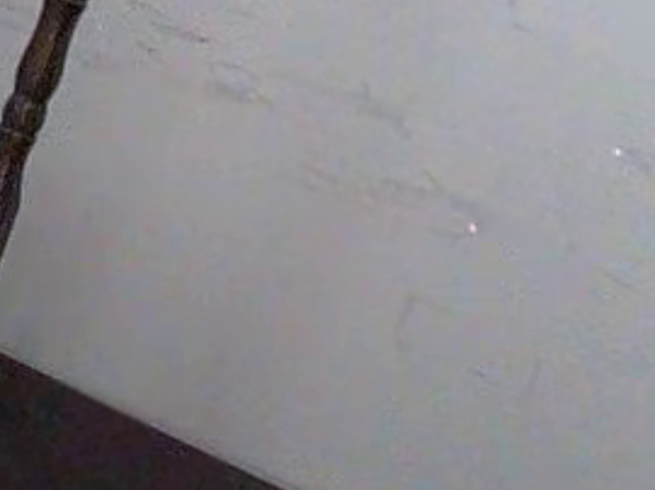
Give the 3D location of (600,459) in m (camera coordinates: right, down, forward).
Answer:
(0.122, 0.099, 0.456)

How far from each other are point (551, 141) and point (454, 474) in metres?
0.159

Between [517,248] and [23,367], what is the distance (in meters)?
0.238

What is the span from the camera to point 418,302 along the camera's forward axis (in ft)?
1.457

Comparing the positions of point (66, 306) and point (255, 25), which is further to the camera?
point (66, 306)

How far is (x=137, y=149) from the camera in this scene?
43.7 centimetres

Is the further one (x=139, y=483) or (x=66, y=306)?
(x=66, y=306)

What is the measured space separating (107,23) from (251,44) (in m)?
0.065

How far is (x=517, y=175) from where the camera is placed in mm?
426

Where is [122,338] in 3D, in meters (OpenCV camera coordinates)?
(-0.101, 0.046, 0.462)

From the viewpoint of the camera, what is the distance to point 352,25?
1.363 feet

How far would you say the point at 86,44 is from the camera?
426 mm

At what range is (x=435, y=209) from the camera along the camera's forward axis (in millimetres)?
433

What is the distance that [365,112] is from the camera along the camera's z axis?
424 millimetres

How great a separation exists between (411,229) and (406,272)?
0.066ft

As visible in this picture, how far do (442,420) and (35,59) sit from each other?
273 millimetres

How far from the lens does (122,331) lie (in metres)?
0.461

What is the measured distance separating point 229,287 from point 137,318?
0.162 ft

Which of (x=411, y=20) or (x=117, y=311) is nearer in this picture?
(x=411, y=20)

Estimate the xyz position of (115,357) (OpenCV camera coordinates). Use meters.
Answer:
(-0.105, 0.056, 0.465)

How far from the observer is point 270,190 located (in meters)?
0.437
